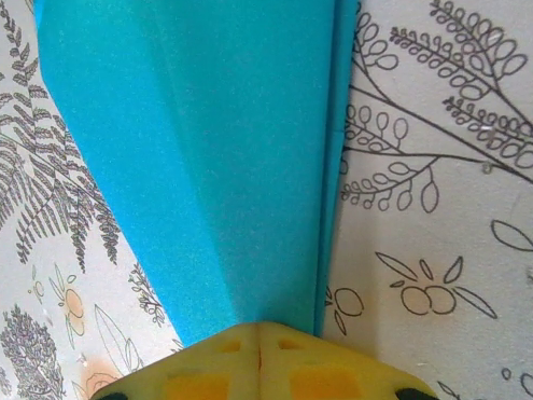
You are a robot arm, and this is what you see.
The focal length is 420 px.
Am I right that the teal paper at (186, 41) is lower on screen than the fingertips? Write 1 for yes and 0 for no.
0
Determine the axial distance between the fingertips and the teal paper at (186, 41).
1.6 cm
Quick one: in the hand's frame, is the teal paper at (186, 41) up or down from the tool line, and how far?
6.2 cm up
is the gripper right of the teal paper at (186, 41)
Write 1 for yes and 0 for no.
1
